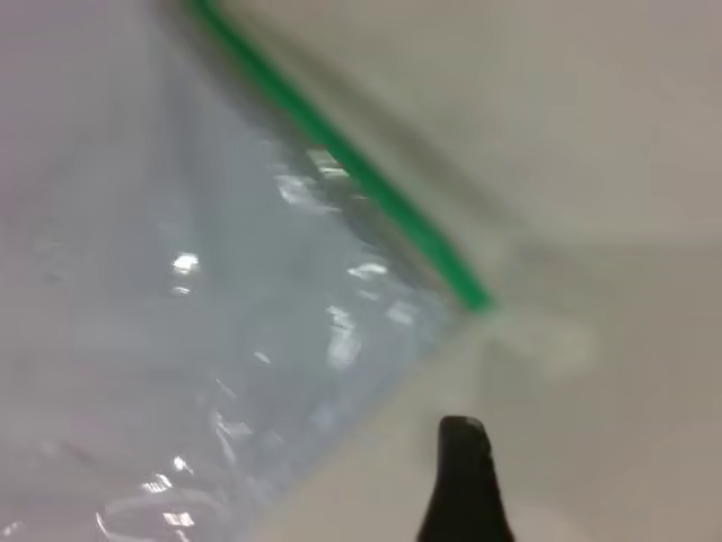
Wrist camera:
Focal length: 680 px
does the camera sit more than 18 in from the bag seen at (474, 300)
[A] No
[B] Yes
A
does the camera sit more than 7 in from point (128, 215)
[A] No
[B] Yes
B
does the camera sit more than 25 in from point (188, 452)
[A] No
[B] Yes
A
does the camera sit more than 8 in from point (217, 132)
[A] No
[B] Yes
B
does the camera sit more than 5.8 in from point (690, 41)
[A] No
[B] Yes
B
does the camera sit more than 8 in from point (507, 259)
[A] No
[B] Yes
B
